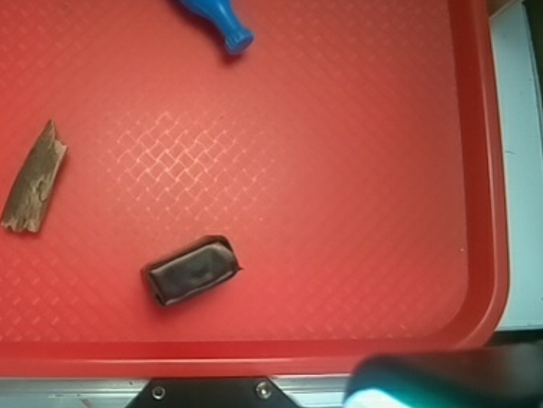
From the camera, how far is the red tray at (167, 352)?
About 25.5 centimetres
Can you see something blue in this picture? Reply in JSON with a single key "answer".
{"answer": "yes"}
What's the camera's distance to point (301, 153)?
About 29.8 centimetres
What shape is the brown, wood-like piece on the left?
A long, jagged sliver
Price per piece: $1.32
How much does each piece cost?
$1.32 per piece
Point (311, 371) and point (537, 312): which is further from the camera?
Point (537, 312)
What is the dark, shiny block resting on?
The dark block is resting on a red tray.
